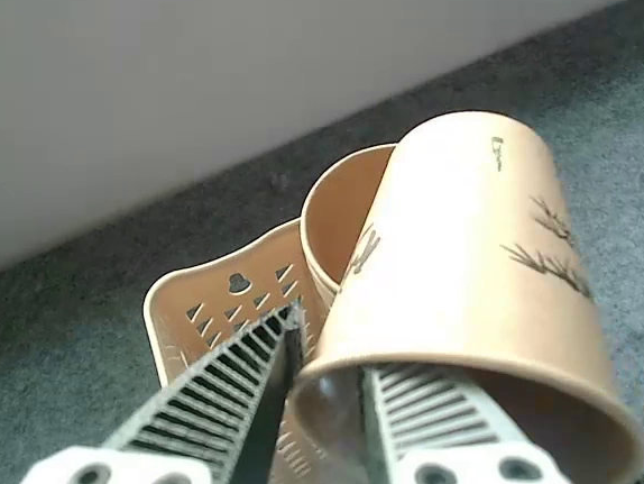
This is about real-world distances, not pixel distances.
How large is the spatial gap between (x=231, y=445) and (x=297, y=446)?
0.567 feet

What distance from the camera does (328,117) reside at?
49.8 centimetres

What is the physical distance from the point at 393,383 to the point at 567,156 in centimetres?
41.5

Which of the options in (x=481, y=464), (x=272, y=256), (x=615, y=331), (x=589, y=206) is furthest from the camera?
(x=589, y=206)

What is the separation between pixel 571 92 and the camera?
489 mm

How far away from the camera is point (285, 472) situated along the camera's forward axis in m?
0.271

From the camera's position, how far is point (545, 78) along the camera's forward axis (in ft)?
1.661

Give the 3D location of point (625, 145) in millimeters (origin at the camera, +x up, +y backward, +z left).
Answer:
(84, -443, -264)

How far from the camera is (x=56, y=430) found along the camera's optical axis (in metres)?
0.354

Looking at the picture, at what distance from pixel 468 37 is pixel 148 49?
0.313m

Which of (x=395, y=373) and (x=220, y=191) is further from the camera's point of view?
(x=220, y=191)

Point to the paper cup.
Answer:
(466, 291)

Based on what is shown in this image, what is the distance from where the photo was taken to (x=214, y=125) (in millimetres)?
446

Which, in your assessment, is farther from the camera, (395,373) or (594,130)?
(594,130)

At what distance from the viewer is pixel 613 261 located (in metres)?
0.379

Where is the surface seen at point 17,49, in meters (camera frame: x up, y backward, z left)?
(0.127, -0.332, 0.201)

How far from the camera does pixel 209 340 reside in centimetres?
27.1

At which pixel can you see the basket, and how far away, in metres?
(202, 314), 0.253 metres

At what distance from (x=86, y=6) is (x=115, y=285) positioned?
211 millimetres
